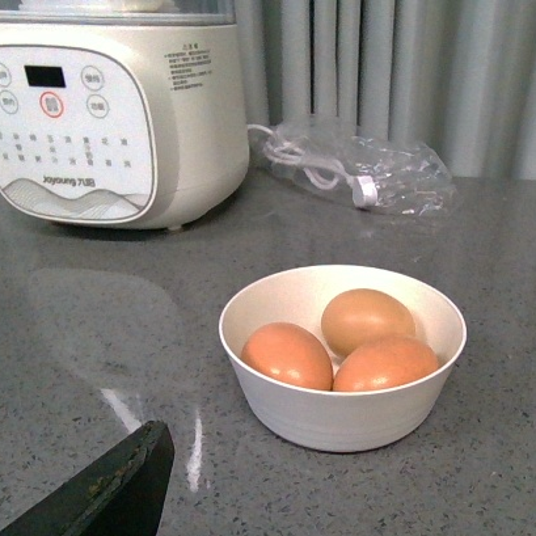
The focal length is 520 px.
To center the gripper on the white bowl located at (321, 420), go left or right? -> left
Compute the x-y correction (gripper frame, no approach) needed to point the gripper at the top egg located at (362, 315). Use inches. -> right by 0.3in and down by 2.5in
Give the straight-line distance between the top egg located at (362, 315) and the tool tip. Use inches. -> 6.8in
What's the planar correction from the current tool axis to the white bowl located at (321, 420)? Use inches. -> left by 0.5in and down by 3.0in
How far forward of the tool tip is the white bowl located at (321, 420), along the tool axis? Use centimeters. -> 9.2cm
